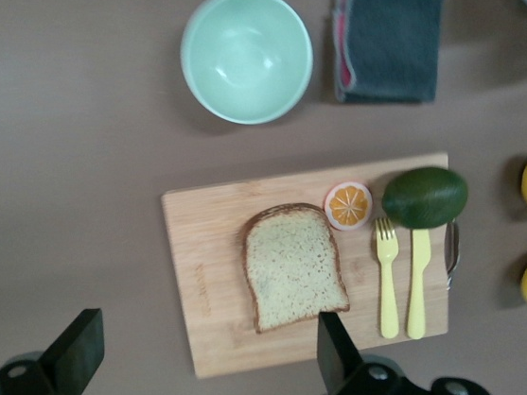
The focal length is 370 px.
What's the remaining forward stroke to the cutlery near (417,287)?
A. 18.3 centimetres
B. 27.0 centimetres
=> B. 27.0 centimetres
What's the lateral misalignment of the cutlery near (417,287) relative to the jaws?
A. right: 23.3 centimetres
B. left: 23.3 centimetres
=> A. right: 23.3 centimetres
